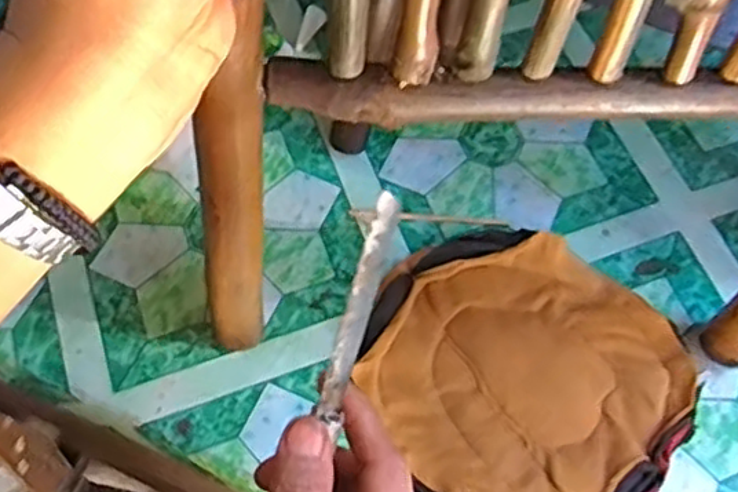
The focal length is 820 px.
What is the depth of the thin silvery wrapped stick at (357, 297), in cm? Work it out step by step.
Edges: (391, 194), (324, 425)
Physical span ≈ 8.5 cm
Span in pixels = √((391 - 324)² + (425 - 194)²) = 241 px
Depth = focal length · physical span / span in pixels = 820 · 8.5 / 241 = 28.9 cm
